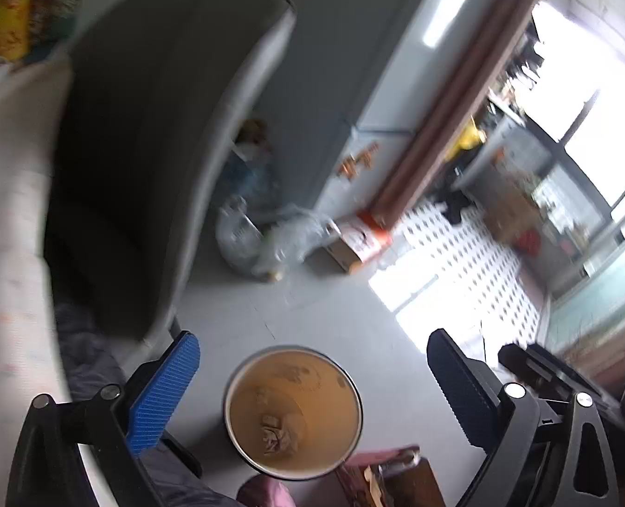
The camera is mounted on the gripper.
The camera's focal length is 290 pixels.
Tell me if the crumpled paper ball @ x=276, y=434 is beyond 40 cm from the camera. yes
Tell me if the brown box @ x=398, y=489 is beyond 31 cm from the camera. yes
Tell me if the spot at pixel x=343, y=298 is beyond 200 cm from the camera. no
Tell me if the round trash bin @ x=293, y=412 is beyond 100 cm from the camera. no
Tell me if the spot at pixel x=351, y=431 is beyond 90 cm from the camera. no
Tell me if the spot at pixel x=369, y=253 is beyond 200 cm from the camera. no
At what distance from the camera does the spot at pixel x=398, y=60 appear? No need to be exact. 63 cm
